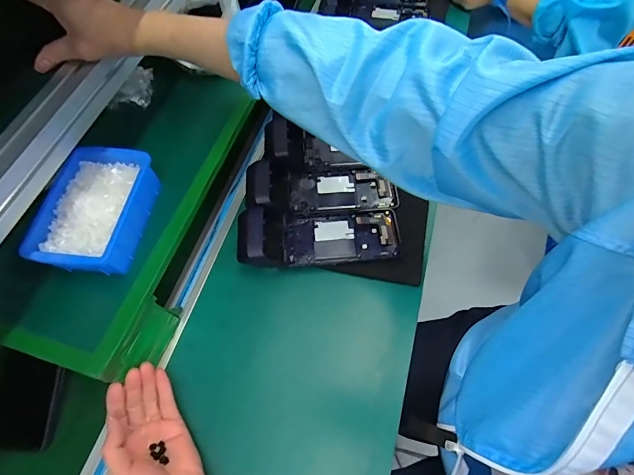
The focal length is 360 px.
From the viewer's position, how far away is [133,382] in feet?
1.33

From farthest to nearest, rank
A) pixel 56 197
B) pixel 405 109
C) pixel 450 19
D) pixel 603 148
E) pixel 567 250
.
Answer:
1. pixel 450 19
2. pixel 56 197
3. pixel 405 109
4. pixel 567 250
5. pixel 603 148

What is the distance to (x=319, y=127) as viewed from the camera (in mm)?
407

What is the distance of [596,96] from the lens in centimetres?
22.9

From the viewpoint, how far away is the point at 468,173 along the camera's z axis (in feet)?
1.02

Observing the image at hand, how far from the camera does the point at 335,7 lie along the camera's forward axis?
69.0 centimetres

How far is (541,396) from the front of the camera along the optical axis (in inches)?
11.08

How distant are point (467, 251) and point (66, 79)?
46.82 inches

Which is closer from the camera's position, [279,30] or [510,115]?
[510,115]

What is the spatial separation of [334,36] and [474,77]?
0.15m

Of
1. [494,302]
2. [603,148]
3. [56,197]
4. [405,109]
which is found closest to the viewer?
[603,148]

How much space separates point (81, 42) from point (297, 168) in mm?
304

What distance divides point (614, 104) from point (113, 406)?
1.735ft

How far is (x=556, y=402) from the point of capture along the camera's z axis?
10.68 inches

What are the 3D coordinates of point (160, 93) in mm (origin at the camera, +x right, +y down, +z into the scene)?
(-243, -225, 563)

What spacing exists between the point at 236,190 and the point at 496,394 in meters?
0.44

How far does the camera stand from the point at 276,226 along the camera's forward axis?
524mm

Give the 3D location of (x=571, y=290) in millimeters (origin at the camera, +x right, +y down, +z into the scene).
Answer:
(179, 37, 253)

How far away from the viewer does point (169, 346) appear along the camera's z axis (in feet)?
1.57

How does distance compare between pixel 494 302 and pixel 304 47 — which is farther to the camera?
pixel 494 302

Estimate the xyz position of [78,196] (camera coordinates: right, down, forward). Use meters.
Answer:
(-0.268, -0.046, 0.406)

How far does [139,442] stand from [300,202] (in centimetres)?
36.0
